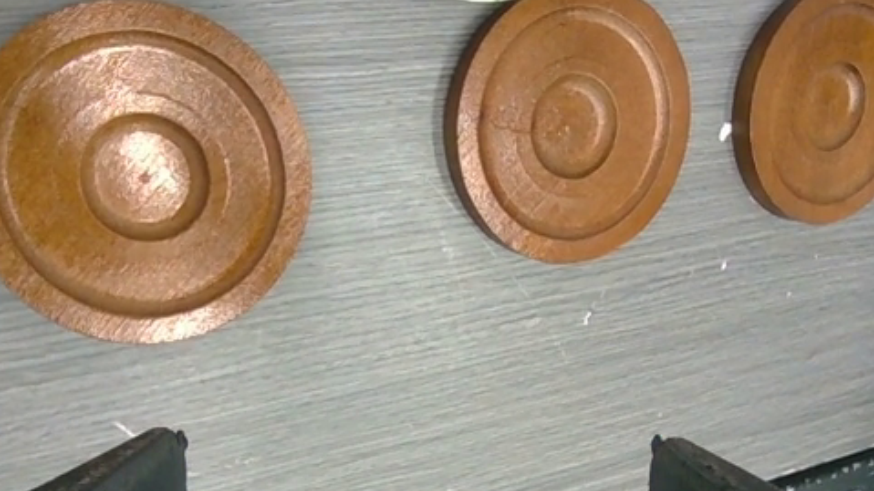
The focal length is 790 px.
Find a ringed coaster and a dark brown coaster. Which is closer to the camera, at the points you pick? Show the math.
Ringed coaster: at (130, 135), depth ≈ 25.1 cm
Dark brown coaster: at (829, 90), depth ≈ 36.3 cm
Depths: 25.1 < 36.3
Answer: ringed coaster
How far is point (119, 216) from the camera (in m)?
0.257
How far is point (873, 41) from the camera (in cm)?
36.2
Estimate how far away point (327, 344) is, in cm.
30.7
